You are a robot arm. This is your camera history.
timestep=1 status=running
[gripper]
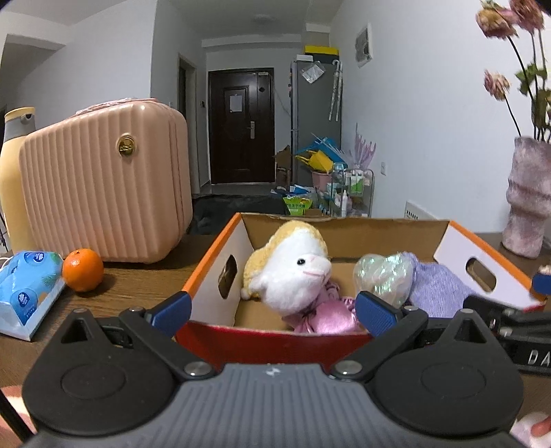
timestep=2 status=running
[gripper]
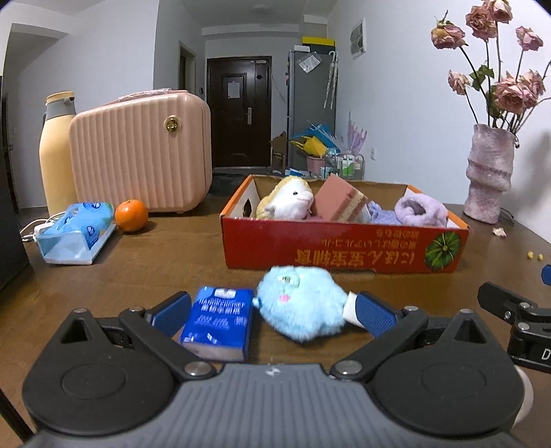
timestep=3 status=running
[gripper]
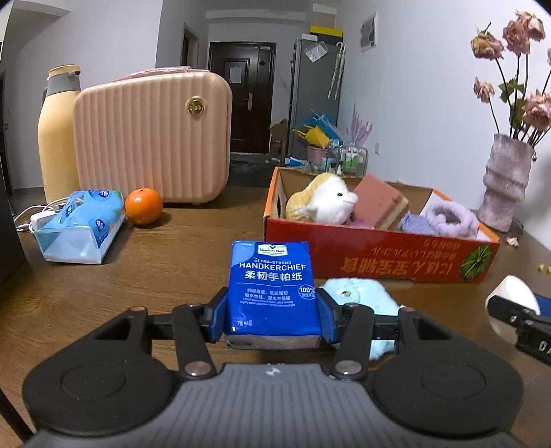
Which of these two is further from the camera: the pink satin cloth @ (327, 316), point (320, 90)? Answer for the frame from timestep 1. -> Point (320, 90).
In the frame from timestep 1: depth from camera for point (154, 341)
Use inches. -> 2.8 inches.
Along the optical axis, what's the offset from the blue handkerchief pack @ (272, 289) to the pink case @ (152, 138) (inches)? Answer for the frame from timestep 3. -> 9.2 inches.
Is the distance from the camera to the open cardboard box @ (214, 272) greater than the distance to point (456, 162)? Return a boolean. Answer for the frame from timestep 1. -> False
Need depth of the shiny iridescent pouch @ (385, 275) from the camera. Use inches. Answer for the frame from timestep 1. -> 9.4 inches.
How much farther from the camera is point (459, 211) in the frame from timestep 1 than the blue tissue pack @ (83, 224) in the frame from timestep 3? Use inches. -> 24.1 inches.
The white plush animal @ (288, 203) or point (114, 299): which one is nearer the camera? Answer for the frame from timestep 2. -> Point (114, 299).
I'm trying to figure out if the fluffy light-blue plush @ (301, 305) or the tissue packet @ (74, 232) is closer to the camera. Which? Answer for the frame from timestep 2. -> The fluffy light-blue plush.
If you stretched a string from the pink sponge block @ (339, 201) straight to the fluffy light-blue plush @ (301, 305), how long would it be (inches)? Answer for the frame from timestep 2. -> 6.7 inches.
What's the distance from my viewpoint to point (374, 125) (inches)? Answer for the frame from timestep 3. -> 70.5 inches.
